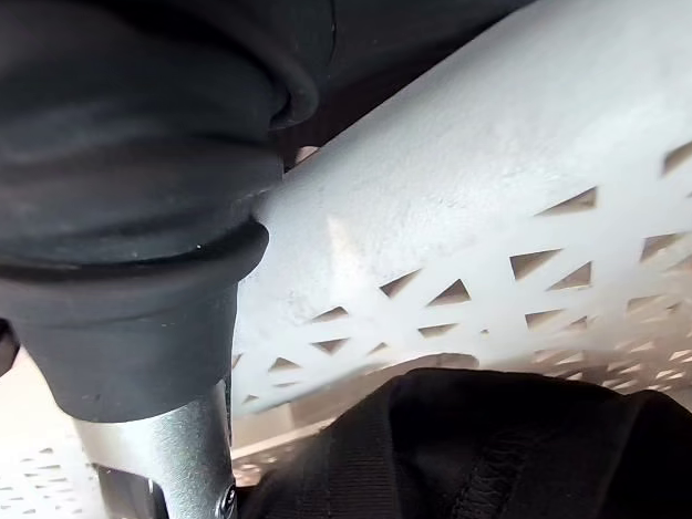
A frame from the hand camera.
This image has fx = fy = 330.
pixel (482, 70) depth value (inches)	3.0
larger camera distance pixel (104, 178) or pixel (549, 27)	pixel (549, 27)
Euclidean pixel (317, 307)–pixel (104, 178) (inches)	1.8
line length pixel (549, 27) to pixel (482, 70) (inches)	0.6
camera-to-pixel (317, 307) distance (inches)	3.0
